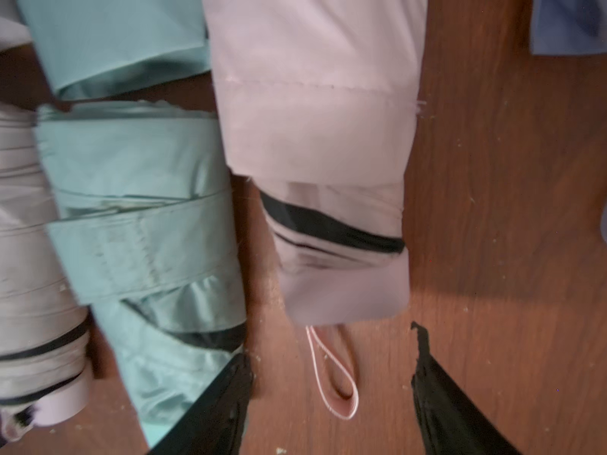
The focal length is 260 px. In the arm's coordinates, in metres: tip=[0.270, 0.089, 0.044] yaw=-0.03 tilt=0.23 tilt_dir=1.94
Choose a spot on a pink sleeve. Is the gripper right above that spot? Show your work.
Pink sleeve: at (317, 79)
Where the gripper would land: (344, 316)
Offset right in the image: about -0.007 m
Offset up in the image: about 0.091 m
Image right, in the arm's axes = (cos(yaw), sin(yaw)) = (cos(-0.03), sin(-0.03)) = (1.000, -0.030)
Image up, in the arm's axes = (-sin(yaw), cos(yaw)) = (0.030, 1.000)
Move = offset right * image right + offset up * image up = -0.007 * (1.000, -0.030) + 0.091 * (0.030, 1.000) = (-0.004, 0.091) m
Target = tip + move = (0.270, 0.089) + (-0.004, 0.091) = (0.266, 0.180) m
Length of the move = sqrt((-0.004)^2 + 0.091^2) = 0.091 m
Lined up (within 0.02 m)? 0.091 >= 0.02, so no
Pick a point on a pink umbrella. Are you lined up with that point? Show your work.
Pink umbrella: at (337, 236)
Where the gripper would land: (344, 316)
Offset right in the image: about -0.001 m
Offset up in the image: about 0.048 m
Image right, in the arm's axes = (cos(yaw), sin(yaw)) = (cos(-0.03), sin(-0.03)) = (1.000, -0.030)
Image up, in the arm's axes = (-sin(yaw), cos(yaw)) = (0.030, 1.000)
Move = offset right * image right + offset up * image up = -0.001 * (1.000, -0.030) + 0.048 * (0.030, 1.000) = (0.000, 0.048) m
Target = tip + move = (0.270, 0.089) + (0.000, 0.048) = (0.270, 0.137) m
Length of the move = sqrt(0.000^2 + 0.048^2) = 0.048 m
Lined up (within 0.02 m)? 0.048 >= 0.02, so no
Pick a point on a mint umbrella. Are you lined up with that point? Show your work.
Mint umbrella: at (148, 236)
Where the gripper would land: (344, 316)
Offset right in the image: about -0.070 m
Offset up in the image: about 0.045 m
Image right, in the arm's axes = (cos(yaw), sin(yaw)) = (cos(-0.03), sin(-0.03)) = (1.000, -0.030)
Image up, in the arm's axes = (-sin(yaw), cos(yaw)) = (0.030, 1.000)
Move = offset right * image right + offset up * image up = -0.070 * (1.000, -0.030) + 0.045 * (0.030, 1.000) = (-0.069, 0.047) m
Target = tip + move = (0.270, 0.089) + (-0.069, 0.047) = (0.201, 0.136) m
Length of the move = sqrt((-0.069)^2 + 0.047^2) = 0.083 m
Lined up (within 0.02 m)? 0.083 >= 0.02, so no
